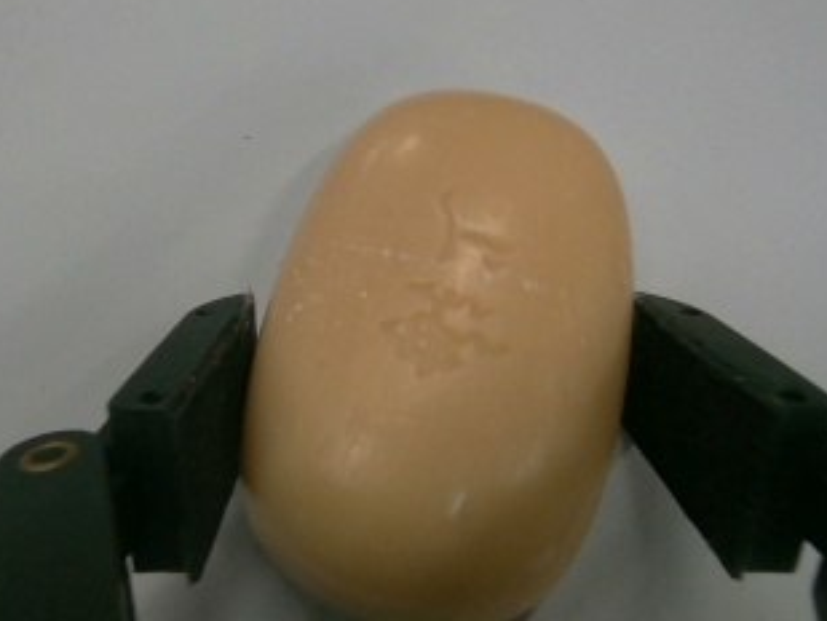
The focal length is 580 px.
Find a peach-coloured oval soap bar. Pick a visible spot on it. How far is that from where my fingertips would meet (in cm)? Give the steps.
Where the fingertips would meet: pixel (427, 338), depth ≈ 11.4 cm
Peach-coloured oval soap bar: pixel (442, 357), depth ≈ 7.5 cm
Forward = object depth - fingertip depth = 7.5 - 11.4 = -3.9 cm
Right of the fingertips ≈ -0.1 cm
Down from the fingertips ≈ 0.0 cm
Total distance = √(forward² + right² + down²) = √((-3.9)² + (-0.1)² + 0.0²) = 3.9 cm
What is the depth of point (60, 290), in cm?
11.5
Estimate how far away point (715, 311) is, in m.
0.111
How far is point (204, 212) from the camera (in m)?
0.122
